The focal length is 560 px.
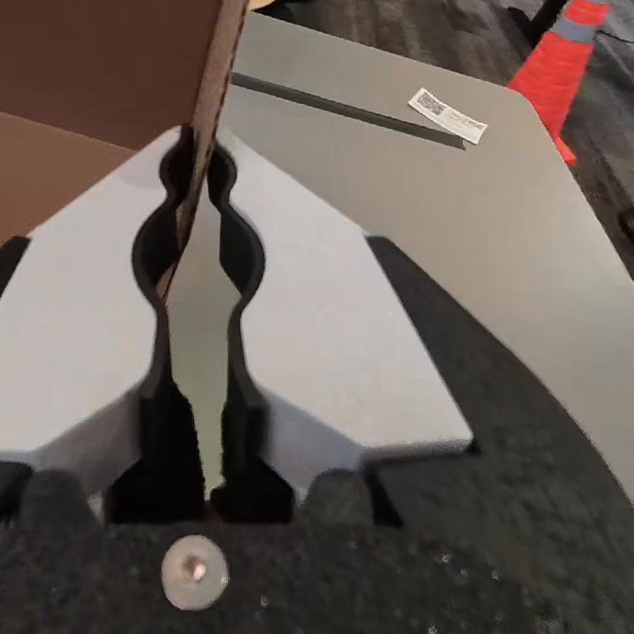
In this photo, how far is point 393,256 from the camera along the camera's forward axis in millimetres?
96

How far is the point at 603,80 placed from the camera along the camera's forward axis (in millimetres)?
2774

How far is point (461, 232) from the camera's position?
536 millimetres

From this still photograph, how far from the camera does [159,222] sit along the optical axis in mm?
96

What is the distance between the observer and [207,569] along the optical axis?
5.7cm

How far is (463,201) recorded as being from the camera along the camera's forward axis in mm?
566

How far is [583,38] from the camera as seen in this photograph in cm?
166.8

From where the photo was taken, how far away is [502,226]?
565mm

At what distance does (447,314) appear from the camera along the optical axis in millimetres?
88
